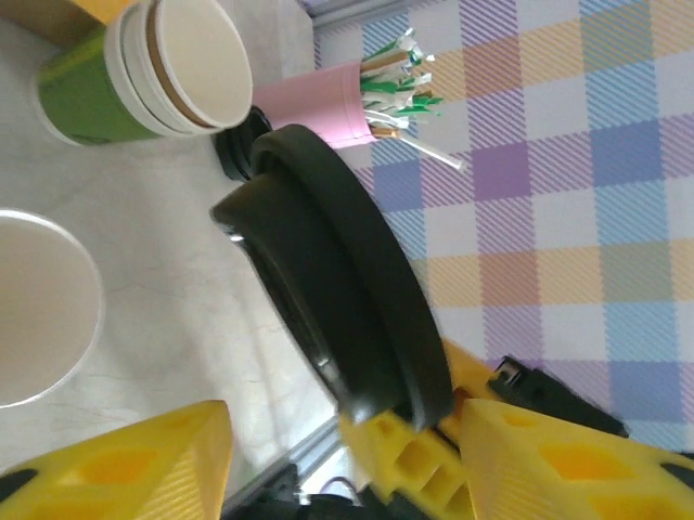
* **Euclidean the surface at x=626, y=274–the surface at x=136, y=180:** 66.6 centimeters
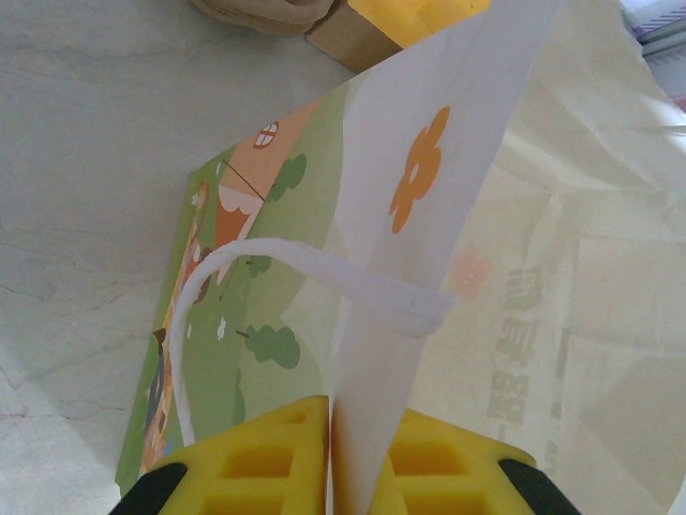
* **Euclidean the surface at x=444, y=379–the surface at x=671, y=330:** 9.0 centimeters
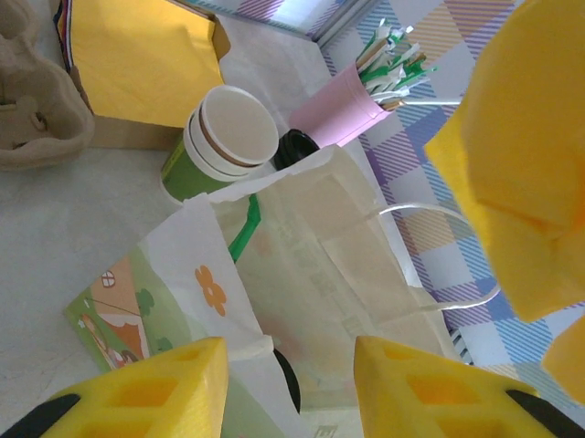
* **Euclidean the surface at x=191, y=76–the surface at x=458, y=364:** 49.5 centimeters
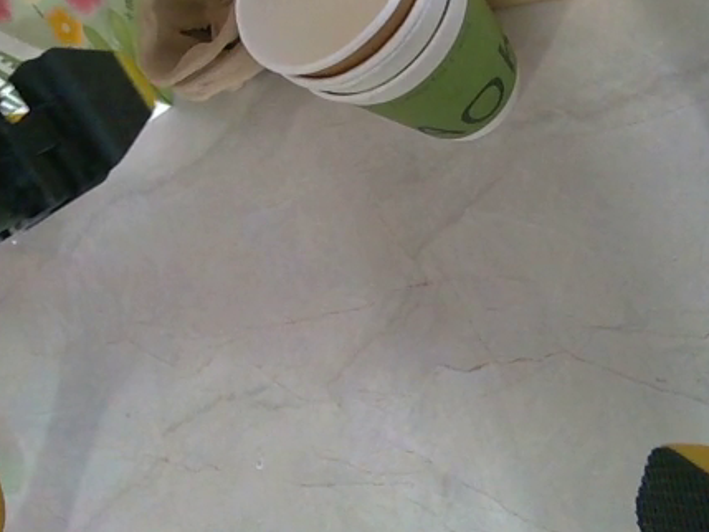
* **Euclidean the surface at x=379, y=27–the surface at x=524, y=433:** 20.8 centimeters
